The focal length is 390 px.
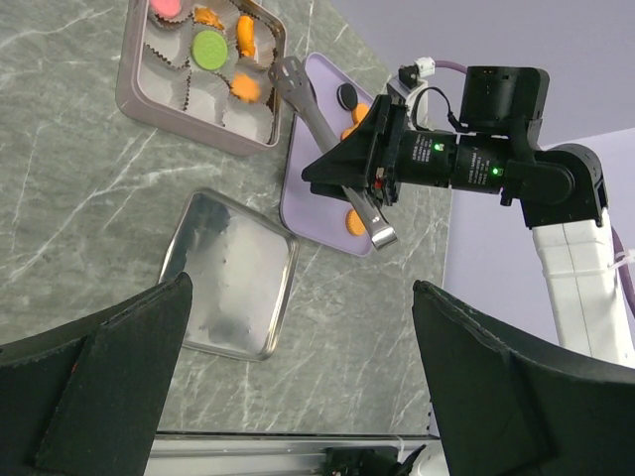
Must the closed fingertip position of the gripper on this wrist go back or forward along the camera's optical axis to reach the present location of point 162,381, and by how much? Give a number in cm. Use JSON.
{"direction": "back", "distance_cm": 2.7}

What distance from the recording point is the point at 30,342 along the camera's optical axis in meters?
0.083

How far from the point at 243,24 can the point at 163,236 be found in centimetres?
28.5

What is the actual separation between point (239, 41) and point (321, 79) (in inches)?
7.60

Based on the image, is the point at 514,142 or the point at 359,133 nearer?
the point at 514,142

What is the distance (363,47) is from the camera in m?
0.749

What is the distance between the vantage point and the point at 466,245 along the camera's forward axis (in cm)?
99.1

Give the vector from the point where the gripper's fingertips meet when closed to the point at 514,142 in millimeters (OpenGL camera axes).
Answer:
(188, 108, -204)

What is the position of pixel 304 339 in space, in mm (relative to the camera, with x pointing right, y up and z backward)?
(-18, -150, -588)

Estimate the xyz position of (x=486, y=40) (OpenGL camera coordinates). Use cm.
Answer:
(30.9, 36.3, -69.6)

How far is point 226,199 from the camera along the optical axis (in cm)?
50.0

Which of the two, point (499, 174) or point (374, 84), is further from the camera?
point (374, 84)

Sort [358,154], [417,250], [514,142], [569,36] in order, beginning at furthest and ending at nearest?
1. [417,250]
2. [569,36]
3. [358,154]
4. [514,142]

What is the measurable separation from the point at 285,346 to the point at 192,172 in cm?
27.4

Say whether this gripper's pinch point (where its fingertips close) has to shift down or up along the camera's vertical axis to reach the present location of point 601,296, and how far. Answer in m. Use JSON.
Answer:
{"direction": "down", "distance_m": 0.032}

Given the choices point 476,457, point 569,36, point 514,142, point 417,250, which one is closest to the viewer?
point 476,457

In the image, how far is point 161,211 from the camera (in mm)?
441

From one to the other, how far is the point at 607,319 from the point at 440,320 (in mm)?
324

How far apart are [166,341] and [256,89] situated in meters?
0.463

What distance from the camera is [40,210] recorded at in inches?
14.05

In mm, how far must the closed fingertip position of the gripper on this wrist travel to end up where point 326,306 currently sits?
489

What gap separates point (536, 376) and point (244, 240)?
1.555 ft

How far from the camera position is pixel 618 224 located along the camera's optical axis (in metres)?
0.783

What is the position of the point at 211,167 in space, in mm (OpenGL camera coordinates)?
(-132, 93, -491)

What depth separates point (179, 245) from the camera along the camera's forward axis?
45.2cm

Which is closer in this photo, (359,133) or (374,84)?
(359,133)

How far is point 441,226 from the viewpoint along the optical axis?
36.93 inches
